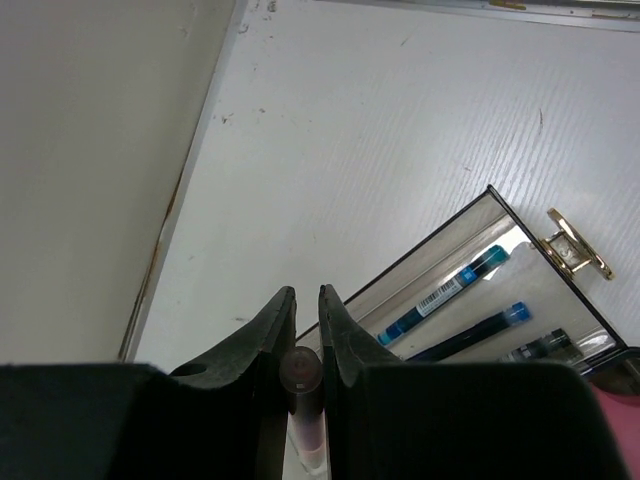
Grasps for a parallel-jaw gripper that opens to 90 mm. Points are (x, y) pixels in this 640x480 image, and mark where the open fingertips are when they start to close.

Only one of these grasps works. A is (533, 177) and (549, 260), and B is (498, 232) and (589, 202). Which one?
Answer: B

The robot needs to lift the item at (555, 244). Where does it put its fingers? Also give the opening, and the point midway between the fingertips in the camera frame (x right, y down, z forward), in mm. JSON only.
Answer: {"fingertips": [[510, 258], [563, 191]], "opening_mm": 41, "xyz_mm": [109, -9, 200]}

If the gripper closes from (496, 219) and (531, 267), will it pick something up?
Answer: No

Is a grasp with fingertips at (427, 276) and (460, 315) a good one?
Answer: Yes

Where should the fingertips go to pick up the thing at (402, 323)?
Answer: [[431, 271], [464, 315]]

